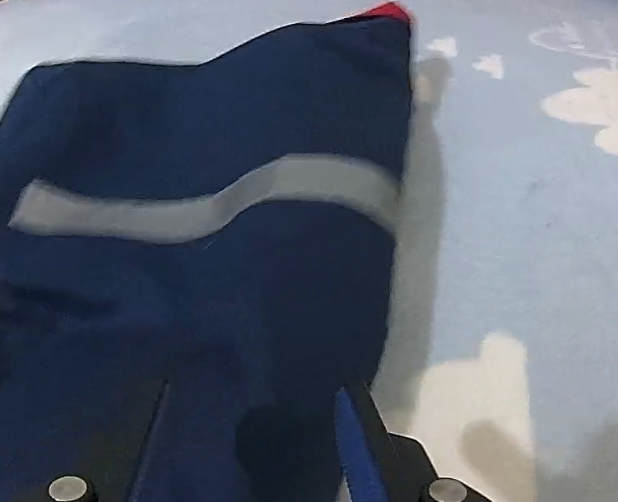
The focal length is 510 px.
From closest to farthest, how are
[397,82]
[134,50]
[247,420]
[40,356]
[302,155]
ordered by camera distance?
[247,420]
[40,356]
[302,155]
[397,82]
[134,50]

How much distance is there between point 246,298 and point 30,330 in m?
0.12

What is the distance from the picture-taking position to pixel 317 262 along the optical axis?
0.21 m

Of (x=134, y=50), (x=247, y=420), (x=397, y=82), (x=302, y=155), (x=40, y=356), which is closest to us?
(x=247, y=420)

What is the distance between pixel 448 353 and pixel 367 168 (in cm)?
9.5

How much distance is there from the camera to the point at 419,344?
0.23 meters

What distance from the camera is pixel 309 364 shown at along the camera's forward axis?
0.606 ft

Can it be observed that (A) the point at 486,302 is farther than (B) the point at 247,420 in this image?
Yes

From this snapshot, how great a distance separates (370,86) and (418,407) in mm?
184

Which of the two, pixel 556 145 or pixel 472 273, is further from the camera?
pixel 556 145

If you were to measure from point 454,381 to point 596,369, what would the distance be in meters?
0.07

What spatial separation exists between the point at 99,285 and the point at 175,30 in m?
0.35

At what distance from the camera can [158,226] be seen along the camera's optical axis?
23.6 centimetres

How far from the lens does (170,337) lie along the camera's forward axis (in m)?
0.20

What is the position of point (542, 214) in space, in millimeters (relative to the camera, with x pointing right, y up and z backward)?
(135, 21, -269)

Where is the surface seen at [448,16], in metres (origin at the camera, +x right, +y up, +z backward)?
(0.135, 0.219, -0.430)

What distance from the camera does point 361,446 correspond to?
0.308 feet

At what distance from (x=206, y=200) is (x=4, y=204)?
0.13 m

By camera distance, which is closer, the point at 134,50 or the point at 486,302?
the point at 486,302

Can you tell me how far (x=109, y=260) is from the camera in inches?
9.06

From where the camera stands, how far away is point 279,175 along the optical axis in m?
0.24

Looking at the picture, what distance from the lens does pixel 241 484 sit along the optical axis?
6.16 inches

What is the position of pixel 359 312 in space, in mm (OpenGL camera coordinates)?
(20, -24, -201)
